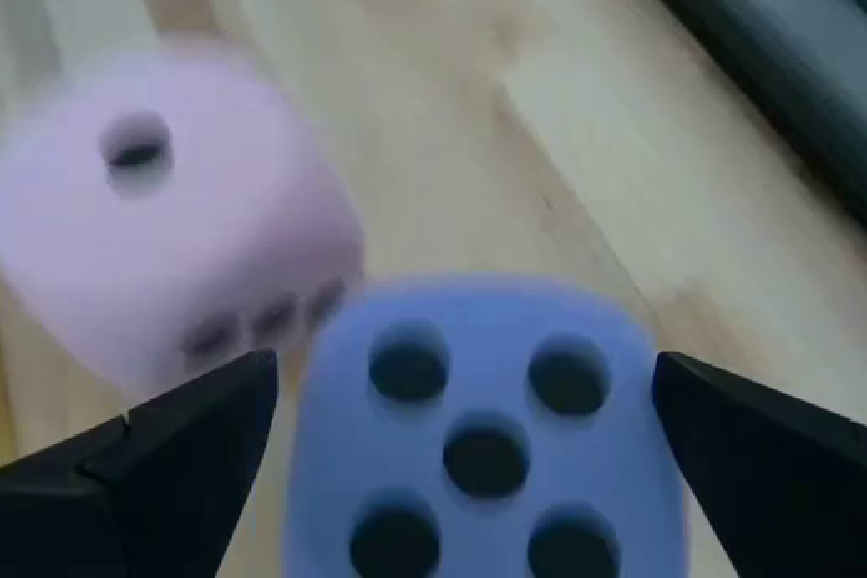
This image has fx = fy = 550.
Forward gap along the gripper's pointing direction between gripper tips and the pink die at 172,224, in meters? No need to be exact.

0.03 m.

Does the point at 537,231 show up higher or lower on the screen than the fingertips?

Higher.

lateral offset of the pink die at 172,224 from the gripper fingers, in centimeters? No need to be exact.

7 cm to the left.

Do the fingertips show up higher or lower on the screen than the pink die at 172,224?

Lower.

